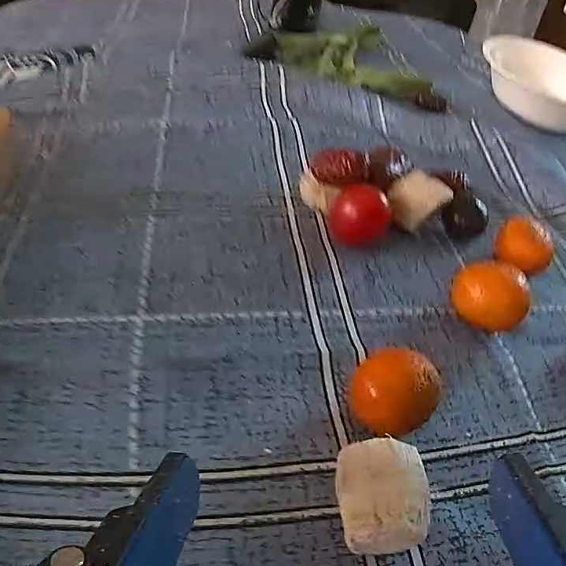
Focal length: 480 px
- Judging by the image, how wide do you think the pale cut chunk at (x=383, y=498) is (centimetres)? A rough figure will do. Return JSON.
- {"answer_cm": 3}
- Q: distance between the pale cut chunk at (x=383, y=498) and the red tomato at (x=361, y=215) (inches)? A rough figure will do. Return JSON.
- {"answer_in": 5}
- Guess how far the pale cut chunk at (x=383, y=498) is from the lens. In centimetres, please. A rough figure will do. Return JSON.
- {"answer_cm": 13}
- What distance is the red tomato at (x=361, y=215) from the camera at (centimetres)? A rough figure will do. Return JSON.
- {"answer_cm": 22}
